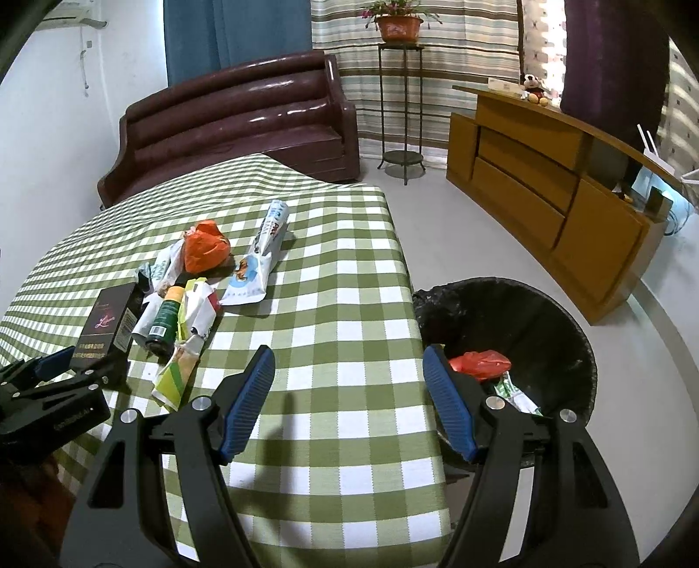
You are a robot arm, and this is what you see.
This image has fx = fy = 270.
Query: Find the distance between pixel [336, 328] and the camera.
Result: 154 millimetres
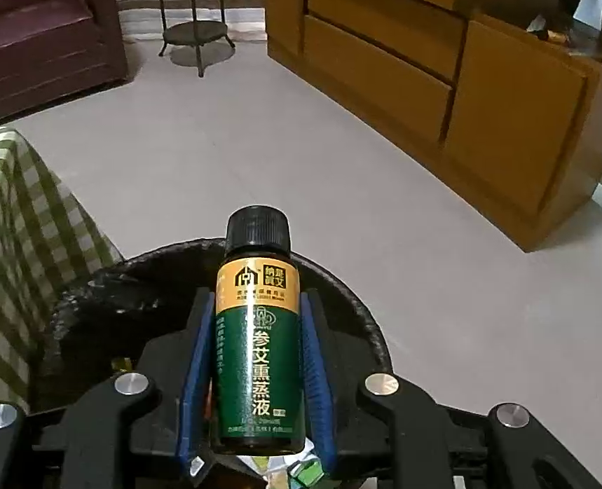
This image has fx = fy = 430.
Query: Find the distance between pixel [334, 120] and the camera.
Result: 1374 millimetres
